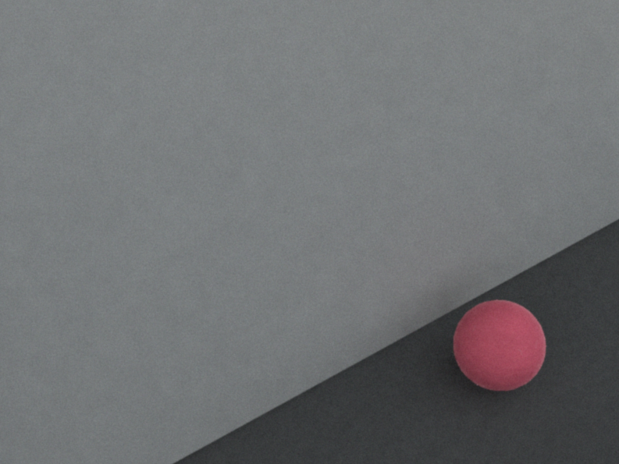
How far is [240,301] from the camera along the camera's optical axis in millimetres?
307

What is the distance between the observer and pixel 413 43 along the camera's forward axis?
11.13 inches

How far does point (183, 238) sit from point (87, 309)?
0.037m

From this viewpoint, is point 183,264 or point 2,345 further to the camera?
point 183,264

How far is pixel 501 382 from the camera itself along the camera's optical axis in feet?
1.224

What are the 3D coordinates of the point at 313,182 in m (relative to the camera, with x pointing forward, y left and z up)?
(0.293, -0.001, 0.018)

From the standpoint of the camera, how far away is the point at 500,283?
45.0 cm

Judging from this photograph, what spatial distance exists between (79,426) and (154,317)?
5.0 centimetres

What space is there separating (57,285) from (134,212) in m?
0.031

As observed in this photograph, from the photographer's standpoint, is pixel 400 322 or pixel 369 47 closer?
pixel 369 47

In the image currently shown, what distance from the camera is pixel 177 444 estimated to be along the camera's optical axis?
0.338 metres

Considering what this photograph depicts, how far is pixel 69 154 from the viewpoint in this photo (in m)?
0.219

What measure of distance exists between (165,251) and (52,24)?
0.091 meters

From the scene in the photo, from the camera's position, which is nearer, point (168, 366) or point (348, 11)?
point (348, 11)

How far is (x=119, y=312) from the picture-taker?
10.56 inches

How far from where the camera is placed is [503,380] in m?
0.372

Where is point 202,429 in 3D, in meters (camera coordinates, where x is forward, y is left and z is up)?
(0.343, 0.045, -0.083)
